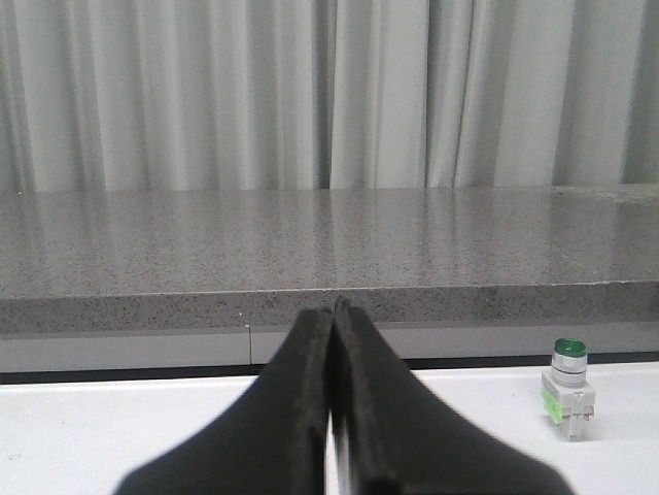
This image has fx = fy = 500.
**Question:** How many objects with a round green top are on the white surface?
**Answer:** There is one.

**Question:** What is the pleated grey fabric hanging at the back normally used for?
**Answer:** covering a window or giving privacy

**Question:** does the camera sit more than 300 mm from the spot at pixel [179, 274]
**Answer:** yes

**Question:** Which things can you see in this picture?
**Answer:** grey curtain, speckled grey ledge, white surface, small white item with a green top, dark blurry gripper

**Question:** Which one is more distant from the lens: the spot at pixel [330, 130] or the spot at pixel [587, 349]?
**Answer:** the spot at pixel [330, 130]

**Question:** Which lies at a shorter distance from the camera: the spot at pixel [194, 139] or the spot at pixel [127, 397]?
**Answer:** the spot at pixel [127, 397]

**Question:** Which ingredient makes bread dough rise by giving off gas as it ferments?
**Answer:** yeast

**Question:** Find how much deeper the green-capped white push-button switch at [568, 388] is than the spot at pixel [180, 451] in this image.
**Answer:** about 357 mm

